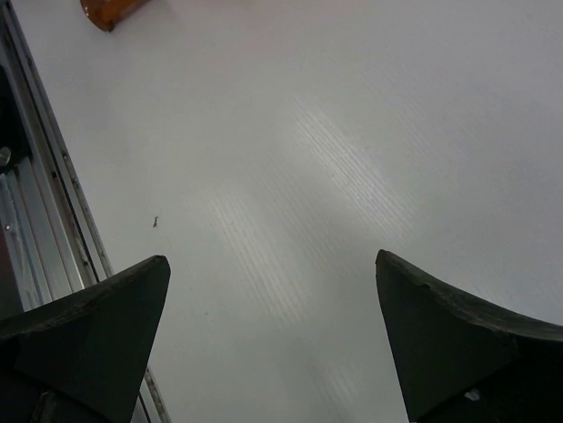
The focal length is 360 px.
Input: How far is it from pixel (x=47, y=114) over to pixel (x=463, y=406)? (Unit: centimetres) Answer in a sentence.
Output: The distance of pixel (x=47, y=114) from pixel (x=463, y=406) is about 57.8 cm.
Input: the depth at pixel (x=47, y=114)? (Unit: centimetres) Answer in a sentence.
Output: From where the picture was taken, pixel (x=47, y=114) is about 49.2 cm away.
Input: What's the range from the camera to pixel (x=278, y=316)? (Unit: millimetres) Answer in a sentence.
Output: The camera is separated from pixel (x=278, y=316) by 306 mm.
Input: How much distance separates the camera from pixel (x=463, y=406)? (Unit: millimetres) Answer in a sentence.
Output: The camera is separated from pixel (x=463, y=406) by 76 mm.
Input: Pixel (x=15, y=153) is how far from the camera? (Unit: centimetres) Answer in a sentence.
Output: Pixel (x=15, y=153) appears at a camera distance of 48.6 cm.
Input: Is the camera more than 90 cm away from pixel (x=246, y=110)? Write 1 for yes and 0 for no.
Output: 0
